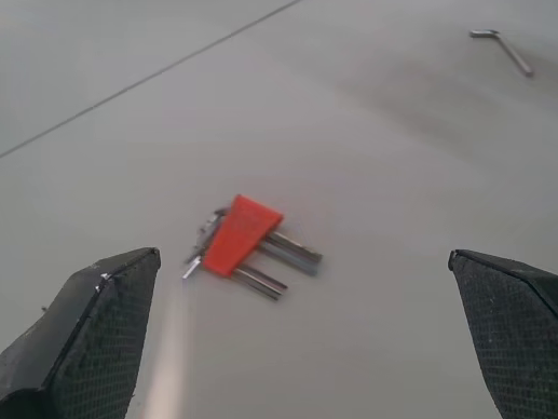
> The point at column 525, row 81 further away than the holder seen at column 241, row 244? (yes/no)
Yes
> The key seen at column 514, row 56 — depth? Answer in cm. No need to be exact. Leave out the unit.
35
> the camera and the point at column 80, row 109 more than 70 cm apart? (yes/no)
No
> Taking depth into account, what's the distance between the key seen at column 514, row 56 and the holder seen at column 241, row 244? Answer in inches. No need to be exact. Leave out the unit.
11
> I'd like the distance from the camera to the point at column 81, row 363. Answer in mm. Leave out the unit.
61
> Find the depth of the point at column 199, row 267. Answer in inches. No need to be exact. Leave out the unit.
8
